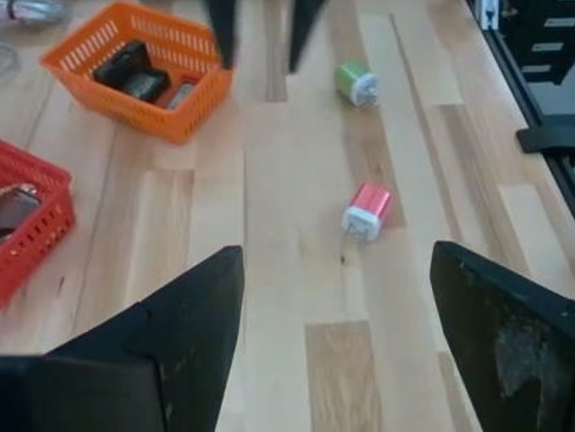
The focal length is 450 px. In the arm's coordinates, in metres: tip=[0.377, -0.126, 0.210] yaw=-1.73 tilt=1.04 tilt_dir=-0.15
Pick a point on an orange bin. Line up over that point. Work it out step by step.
Orange bin: at (179, 40)
Spot straight below the gripper: below the image
Error right in the image ≈ -0.135 m
Error up in the image ≈ 0.343 m
Image right, in the arm's axes = (cos(yaw), sin(yaw)) = (cos(-1.73), sin(-1.73)) = (-0.159, -0.987)
Image up, in the arm's axes = (-sin(yaw), cos(yaw)) = (0.987, -0.159)
Move = error right * image right + error up * image up = -0.135 * (-0.159, -0.987) + 0.343 * (0.987, -0.159) = (0.360, 0.079) m
Goal = tip + move = (0.377, -0.126) + (0.360, 0.079) = (0.737, -0.047) m
Length of the move = sqrt(0.360^2 + 0.079^2) = 0.369 m
Lined up to begin with (within 0.02 m)? 0.369 >= 0.02, so no
